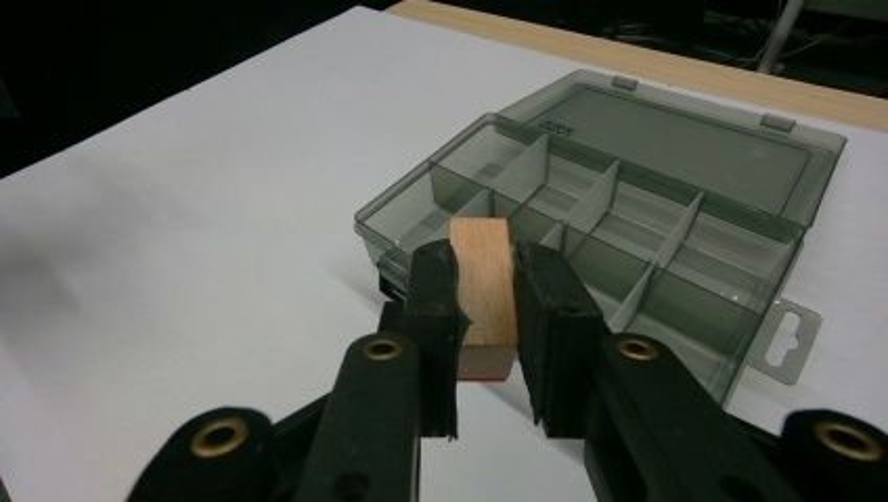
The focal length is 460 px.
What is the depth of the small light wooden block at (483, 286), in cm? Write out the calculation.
True size ≈ 3.5 cm
Opposite edges: (479, 219), (489, 379)
Apparent size = √((489 − 479)² + (379 − 219)²) = 160 px
Depth = focal length × true size / apparent size = 460 × 3.5 / 160 = 10.1 cm
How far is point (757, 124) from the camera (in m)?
0.330
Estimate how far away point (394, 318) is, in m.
0.085
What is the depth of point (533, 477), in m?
0.196
